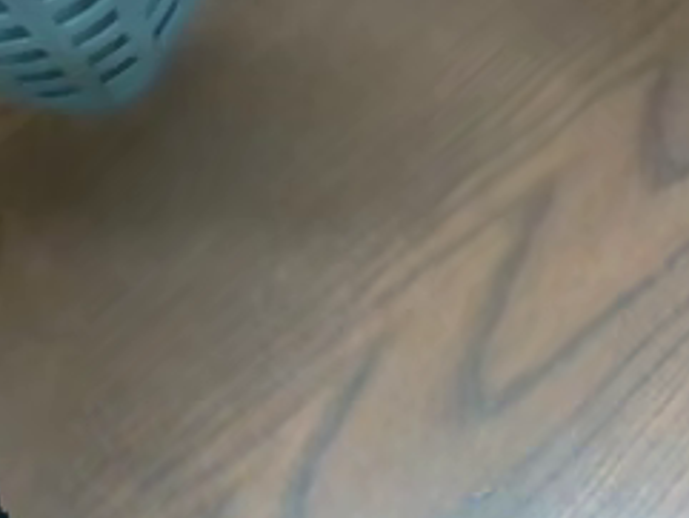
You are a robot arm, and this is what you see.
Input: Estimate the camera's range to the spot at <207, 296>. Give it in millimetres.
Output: Around 407 millimetres
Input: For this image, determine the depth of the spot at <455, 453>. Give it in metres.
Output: Around 0.393 metres
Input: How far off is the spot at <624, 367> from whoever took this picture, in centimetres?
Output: Around 40.1 centimetres
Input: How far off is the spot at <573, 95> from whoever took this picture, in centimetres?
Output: Around 42.7 centimetres
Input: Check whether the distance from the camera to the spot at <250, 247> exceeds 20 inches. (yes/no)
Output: No
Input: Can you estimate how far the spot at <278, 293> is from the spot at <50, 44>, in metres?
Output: Around 0.144 metres
